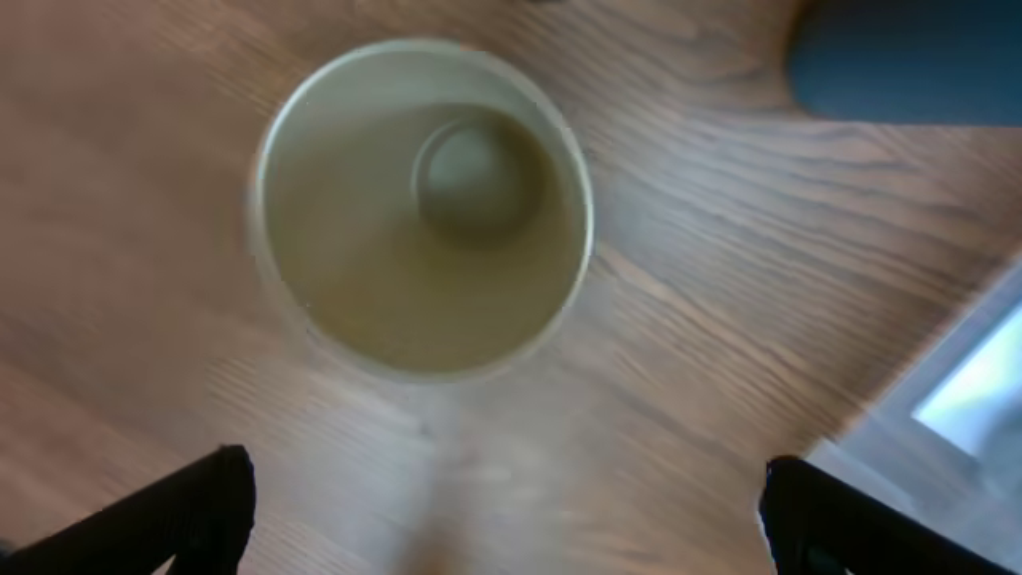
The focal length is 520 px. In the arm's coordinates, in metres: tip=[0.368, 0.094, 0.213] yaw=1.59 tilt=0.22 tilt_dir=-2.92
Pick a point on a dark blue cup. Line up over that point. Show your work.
Dark blue cup: at (903, 66)
Where the gripper would land: (528, 258)
Offset right in the picture ≈ 0.133 m
Offset up in the picture ≈ 0.090 m
Picture right, in the arm's axes = (cos(yaw), sin(yaw)) = (cos(1.59), sin(1.59)) = (-0.019, 1.000)
Picture up, in the arm's axes = (-sin(yaw), cos(yaw)) = (-1.000, -0.019)
Move = offset right * picture right + offset up * picture up = 0.133 * (-0.019, 1.000) + 0.090 * (-1.000, -0.019) = (-0.093, 0.131) m
New position = tip + move = (0.368, 0.094) + (-0.093, 0.131) = (0.275, 0.225) m
Length of the move = sqrt((-0.093)^2 + 0.131^2) = 0.161 m
Lined up before the move (within 0.02 m)? 0.161 >= 0.02, so no
